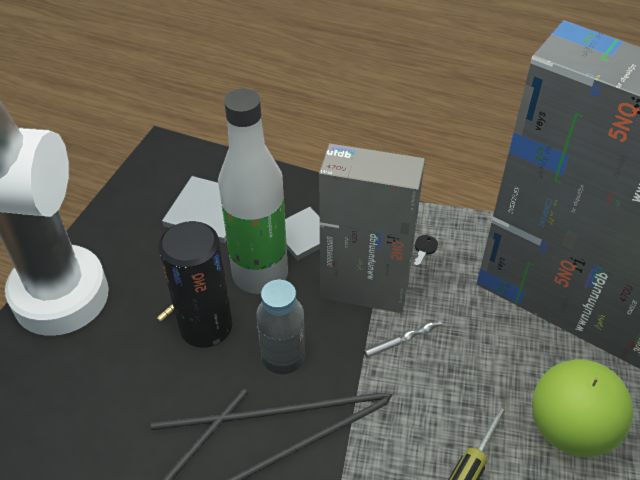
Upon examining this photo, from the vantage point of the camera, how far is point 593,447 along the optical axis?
2.074ft

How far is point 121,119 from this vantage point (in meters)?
2.259

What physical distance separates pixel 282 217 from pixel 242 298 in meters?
0.109

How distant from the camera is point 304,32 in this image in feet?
8.347

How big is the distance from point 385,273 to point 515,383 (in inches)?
6.33

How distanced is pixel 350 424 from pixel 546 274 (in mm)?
233

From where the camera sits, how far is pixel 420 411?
0.705 metres

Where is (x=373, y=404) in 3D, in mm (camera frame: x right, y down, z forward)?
(49, 152, 703)

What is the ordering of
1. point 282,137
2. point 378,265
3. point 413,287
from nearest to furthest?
point 378,265, point 413,287, point 282,137

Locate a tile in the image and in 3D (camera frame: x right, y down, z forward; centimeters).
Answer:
(303,233), at (-1.8, -0.7, 83.8)

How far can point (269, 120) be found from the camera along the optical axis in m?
2.252

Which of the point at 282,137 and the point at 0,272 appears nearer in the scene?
the point at 0,272

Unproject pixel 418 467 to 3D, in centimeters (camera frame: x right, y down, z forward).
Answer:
(8.6, 20.0, 67.0)

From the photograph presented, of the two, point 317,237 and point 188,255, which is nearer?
point 188,255

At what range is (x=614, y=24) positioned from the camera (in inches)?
100.98

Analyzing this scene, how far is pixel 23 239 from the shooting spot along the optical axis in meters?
0.679

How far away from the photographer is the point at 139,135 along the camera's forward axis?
2.212 meters

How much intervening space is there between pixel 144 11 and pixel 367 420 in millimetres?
2249
